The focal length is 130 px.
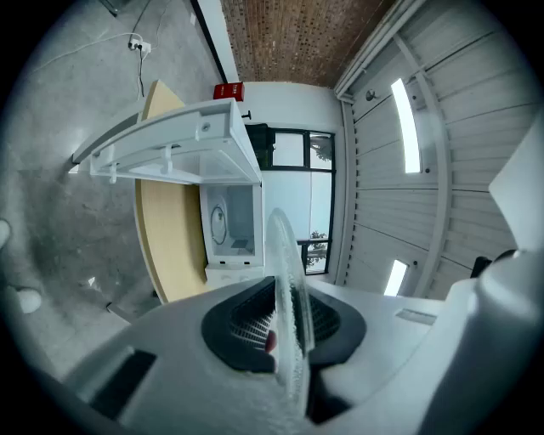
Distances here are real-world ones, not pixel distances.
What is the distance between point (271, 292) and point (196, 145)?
0.508 feet

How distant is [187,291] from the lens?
1.173ft

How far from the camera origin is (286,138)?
265.7cm

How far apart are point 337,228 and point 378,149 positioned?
2003mm

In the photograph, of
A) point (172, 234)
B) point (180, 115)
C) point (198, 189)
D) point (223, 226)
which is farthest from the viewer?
point (223, 226)

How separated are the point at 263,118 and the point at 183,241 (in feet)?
9.46

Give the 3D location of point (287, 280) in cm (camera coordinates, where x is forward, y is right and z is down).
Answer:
(9.5, 1.1, 5.2)

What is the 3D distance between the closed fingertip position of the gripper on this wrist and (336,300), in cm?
5.4

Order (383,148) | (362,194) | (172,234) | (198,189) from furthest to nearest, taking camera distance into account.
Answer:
(362,194) → (383,148) → (198,189) → (172,234)

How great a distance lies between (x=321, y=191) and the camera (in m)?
2.95

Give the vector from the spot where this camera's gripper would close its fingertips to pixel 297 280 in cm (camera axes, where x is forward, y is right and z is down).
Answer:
(-1.8, 1.1, -0.3)

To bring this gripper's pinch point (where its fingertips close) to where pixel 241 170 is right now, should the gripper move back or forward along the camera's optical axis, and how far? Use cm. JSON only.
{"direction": "forward", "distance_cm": 13.6}

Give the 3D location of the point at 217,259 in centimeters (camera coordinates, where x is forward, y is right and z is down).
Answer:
(49.8, -23.7, 18.2)

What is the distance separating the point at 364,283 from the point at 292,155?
3.27 m

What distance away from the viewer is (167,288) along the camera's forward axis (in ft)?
0.90

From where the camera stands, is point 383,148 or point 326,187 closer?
point 383,148

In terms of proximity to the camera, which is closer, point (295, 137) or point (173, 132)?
point (173, 132)

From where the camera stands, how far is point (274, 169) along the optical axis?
2.78m

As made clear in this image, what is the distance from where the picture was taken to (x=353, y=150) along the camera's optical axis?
7.944ft

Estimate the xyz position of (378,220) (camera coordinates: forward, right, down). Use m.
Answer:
(1.969, 1.921, 0.078)

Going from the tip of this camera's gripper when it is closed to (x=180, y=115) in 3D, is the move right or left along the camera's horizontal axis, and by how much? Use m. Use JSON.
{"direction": "left", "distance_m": 0.094}

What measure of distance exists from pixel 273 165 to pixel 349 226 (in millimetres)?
2274

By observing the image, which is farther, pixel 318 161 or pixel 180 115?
pixel 318 161

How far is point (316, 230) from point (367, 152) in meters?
2.12

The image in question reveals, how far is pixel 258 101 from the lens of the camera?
7.169ft

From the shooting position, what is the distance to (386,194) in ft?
5.76

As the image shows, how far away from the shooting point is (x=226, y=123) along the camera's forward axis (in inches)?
3.72
